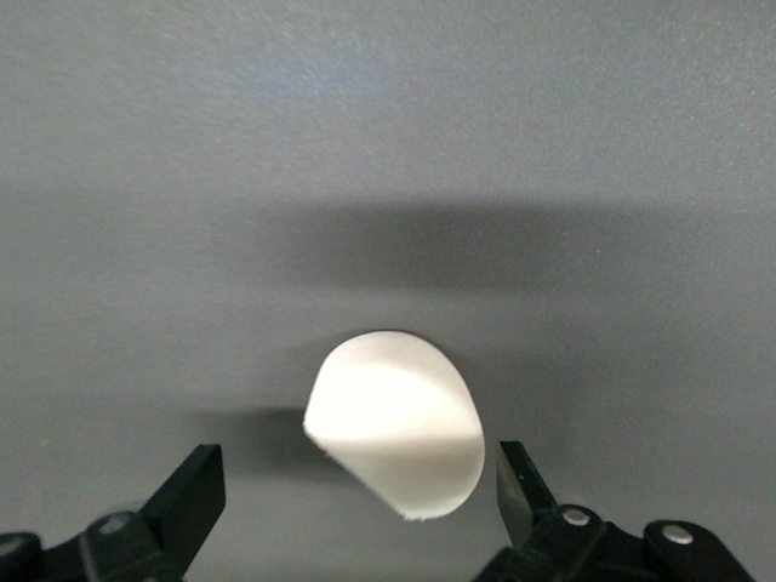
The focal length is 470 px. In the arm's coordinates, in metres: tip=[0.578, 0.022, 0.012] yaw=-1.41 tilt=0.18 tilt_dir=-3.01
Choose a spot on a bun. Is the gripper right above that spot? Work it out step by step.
Bun: at (395, 422)
Spot straight below the gripper: (362, 473)
Error right in the image ≈ 0.012 m
Error up in the image ≈ 0.023 m
Image right, in the arm's axes = (cos(yaw), sin(yaw)) = (cos(-1.41), sin(-1.41)) = (0.160, -0.987)
Image up, in the arm's axes = (-sin(yaw), cos(yaw)) = (0.987, 0.160)
Move = error right × image right + error up × image up = 0.012 × (0.160, -0.987) + 0.023 × (0.987, 0.160) = (0.025, -0.008) m
Goal = tip + move = (0.578, 0.022) + (0.025, -0.008) = (0.603, 0.014) m
Distance to move = √(0.025² + (-0.008)²) = 0.026 m
Lined up (within 0.02 m)? 0.026 ≥ 0.02, so no
